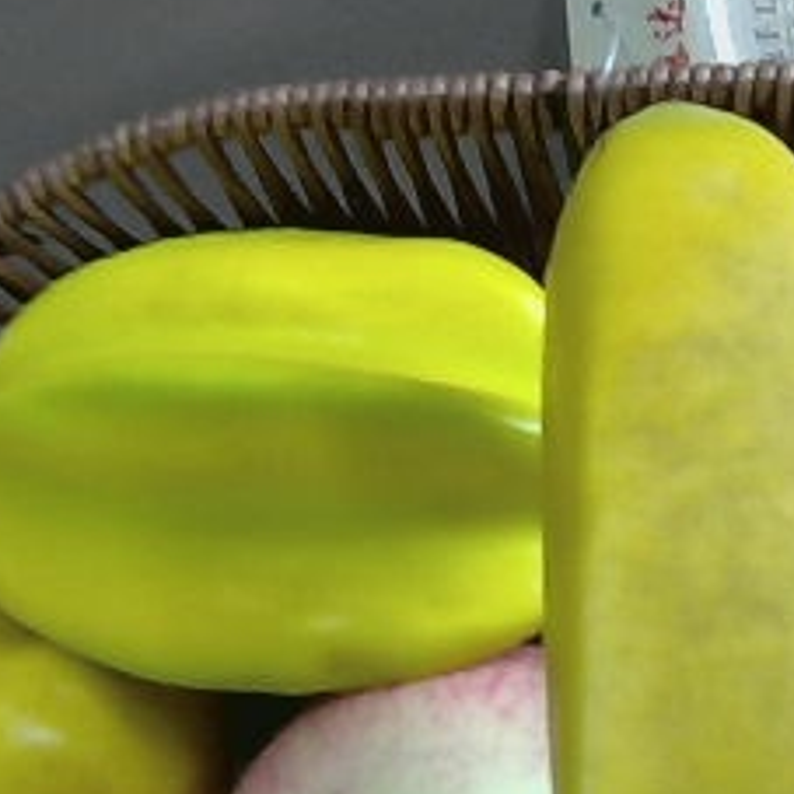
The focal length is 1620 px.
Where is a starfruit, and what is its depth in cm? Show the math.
Pixel: (239, 459)
Opposite edges: (241, 232), (241, 687)
Size in the image = 687 - 232 = 455 px
True size ~ 6.6 cm
Depth = focal length * true size / size in the image = 1620 * 6.6 / 455 = 23.5 cm
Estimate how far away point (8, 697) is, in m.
0.225
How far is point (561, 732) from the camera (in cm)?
9.4
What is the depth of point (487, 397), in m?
0.223
